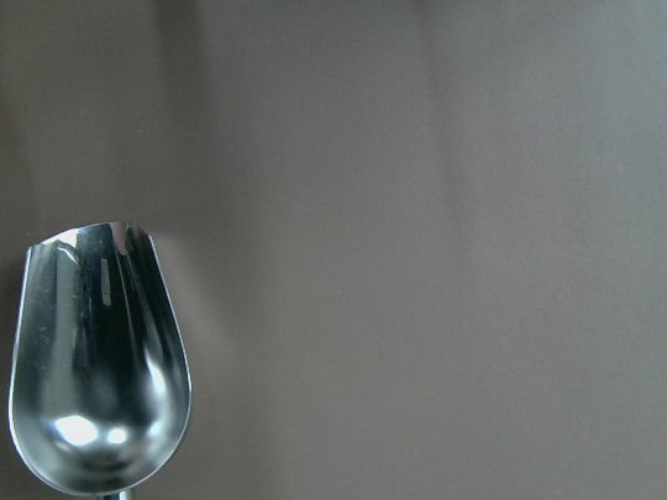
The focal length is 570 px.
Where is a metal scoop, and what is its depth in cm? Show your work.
Position in the image: (100, 375)
Edge pixels: (10, 398), (188, 413)
Apparent size = sqrt((188 - 10)^2 + (413 - 398)^2) = 179 px
Real size: about 9.1 cm
Depth = focal length * real size / apparent size = 570 * 9.1 / 179 = 29.0 cm
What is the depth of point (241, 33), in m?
0.326
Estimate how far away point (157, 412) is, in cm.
31.6
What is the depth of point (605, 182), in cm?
33.3
